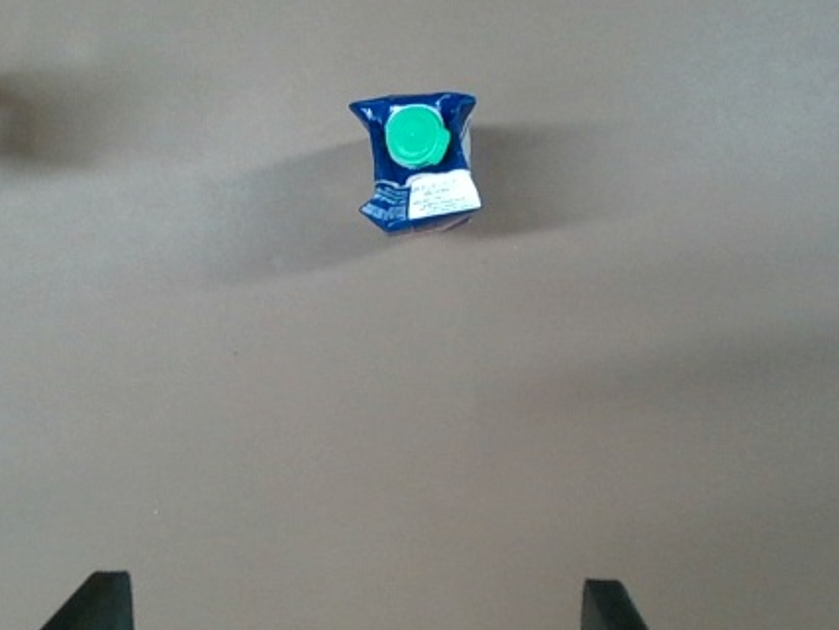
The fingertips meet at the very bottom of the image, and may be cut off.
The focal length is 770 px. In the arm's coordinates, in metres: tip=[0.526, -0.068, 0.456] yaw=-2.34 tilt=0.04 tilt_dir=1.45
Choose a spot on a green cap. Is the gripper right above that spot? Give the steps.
Green cap: at (420, 138)
Going straight down, the gripper lands at: (411, 347)
Gap right in the image ≈ 0.012 m
Gap up in the image ≈ 0.137 m
Image right, in the arm's axes = (cos(yaw), sin(yaw)) = (cos(-2.34), sin(-2.34)) = (-0.696, -0.718)
Image up, in the arm's axes = (-sin(yaw), cos(yaw)) = (0.718, -0.696)
Move = gap right * image right + gap up * image up = 0.012 * (-0.696, -0.718) + 0.137 * (0.718, -0.696) = (0.090, -0.104) m
Target = tip + move = (0.526, -0.068) + (0.090, -0.104) = (0.616, -0.172) m
Length of the move = sqrt(0.090^2 + (-0.104)^2) = 0.138 m
Lined up (within 0.02 m)? 0.138 >= 0.02, so no
